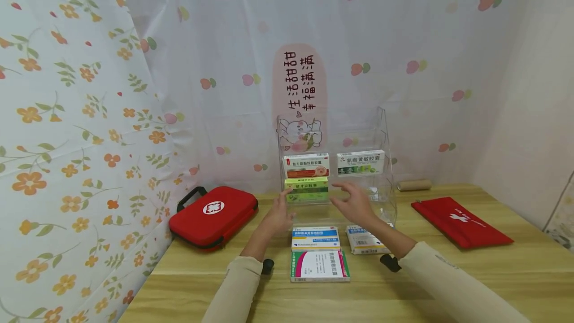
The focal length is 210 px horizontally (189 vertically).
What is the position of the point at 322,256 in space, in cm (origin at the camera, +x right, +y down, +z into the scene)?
(9.3, 25.6, 51.3)

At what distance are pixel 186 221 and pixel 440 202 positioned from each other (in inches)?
30.56

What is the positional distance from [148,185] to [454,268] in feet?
2.29

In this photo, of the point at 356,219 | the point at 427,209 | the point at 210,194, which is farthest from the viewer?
the point at 210,194

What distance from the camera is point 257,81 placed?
59.6 cm

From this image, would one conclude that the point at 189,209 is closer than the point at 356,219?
No

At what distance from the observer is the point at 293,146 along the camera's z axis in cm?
70.5

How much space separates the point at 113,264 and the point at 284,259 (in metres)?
0.38

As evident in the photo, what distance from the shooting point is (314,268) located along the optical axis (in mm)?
487

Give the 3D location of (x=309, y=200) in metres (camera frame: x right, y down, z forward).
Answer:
(0.078, 0.129, 0.638)

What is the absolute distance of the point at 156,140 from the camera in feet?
1.93

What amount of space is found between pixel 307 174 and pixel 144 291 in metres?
0.52

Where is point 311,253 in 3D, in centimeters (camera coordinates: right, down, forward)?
(6.9, 25.2, 52.3)

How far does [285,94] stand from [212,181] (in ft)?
1.44

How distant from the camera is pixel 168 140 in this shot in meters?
0.60

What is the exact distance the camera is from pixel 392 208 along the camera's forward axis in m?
0.58

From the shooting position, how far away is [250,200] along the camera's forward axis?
0.69 metres

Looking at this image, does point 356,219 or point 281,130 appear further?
point 281,130

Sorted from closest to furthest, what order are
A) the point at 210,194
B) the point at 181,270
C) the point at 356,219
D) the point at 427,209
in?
the point at 356,219
the point at 181,270
the point at 427,209
the point at 210,194

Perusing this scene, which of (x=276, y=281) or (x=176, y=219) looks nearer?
(x=276, y=281)

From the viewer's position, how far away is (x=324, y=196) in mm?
622

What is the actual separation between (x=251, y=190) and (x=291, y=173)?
0.812 ft

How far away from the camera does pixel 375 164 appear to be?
0.60m
